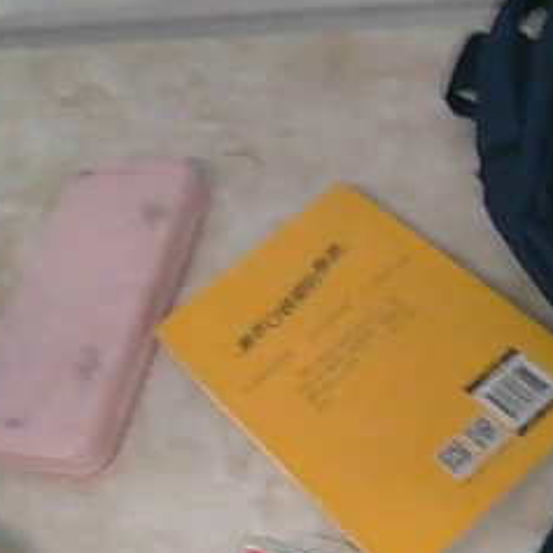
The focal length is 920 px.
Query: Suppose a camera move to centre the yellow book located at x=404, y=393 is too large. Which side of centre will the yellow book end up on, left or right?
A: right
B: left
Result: B
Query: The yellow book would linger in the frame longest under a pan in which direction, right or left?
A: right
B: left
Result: A
